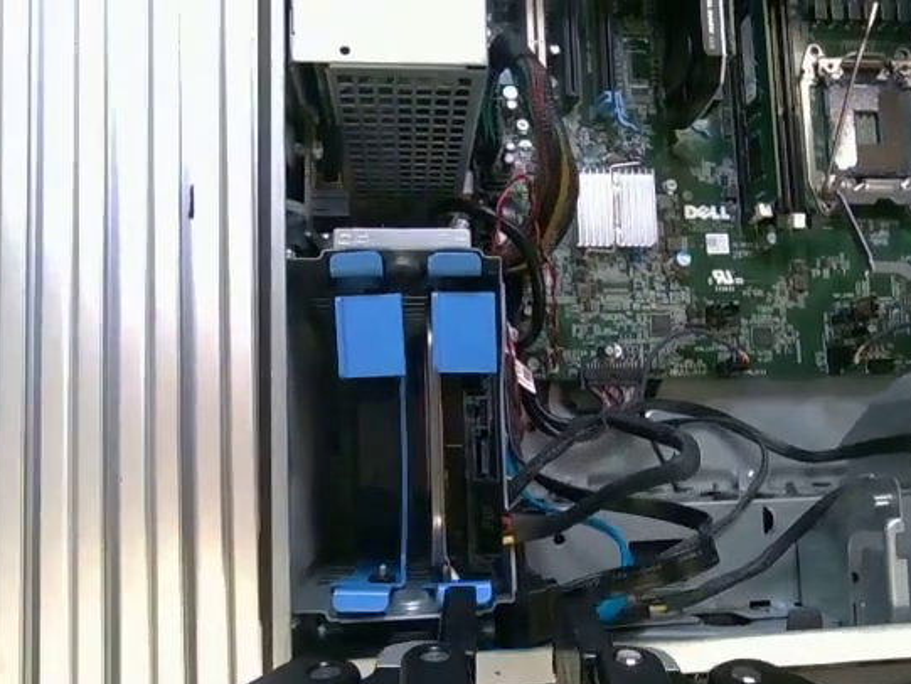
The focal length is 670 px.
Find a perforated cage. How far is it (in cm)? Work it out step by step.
Location: (406, 122)
Endpoints: (342, 139), (472, 139)
Apparent size = 472 - 342 = 130 px
Physical size ~ 5.0 cm
Depth = focal length * physical size / apparent size = 670 * 5.0 / 130 = 25.8 cm
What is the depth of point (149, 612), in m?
0.336
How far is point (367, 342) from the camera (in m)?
0.210
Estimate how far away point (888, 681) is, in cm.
20.4
